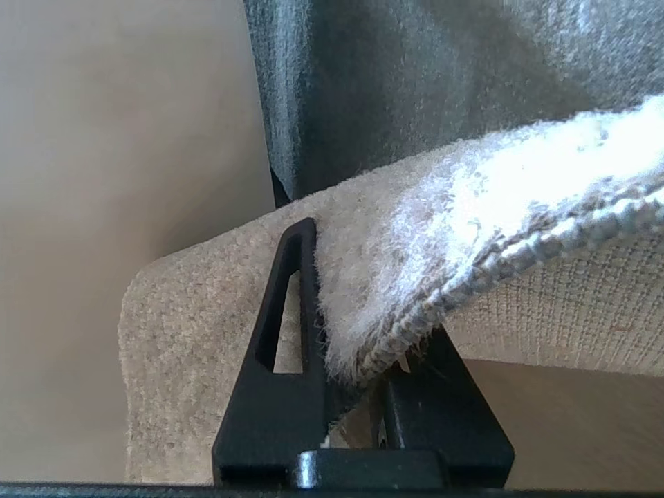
### If I'm looking through this camera, how far away is pixel (x=105, y=354)? Answer in cm.
25.3

### Estimate how far pixel (x=147, y=134) lies from pixel (x=13, y=28) in the physical scene. Answer in cm.
6.1

### Tell me by how much pixel (x=44, y=423) is farther from the camera than pixel (x=159, y=41). Answer in cm.
8.2

### How far is pixel (x=632, y=342) from where the picture was taken? Answer in cm.
13.0

### What depth would a depth sensor at the camera report for pixel (x=147, y=134)? Answer in cm.
19.2

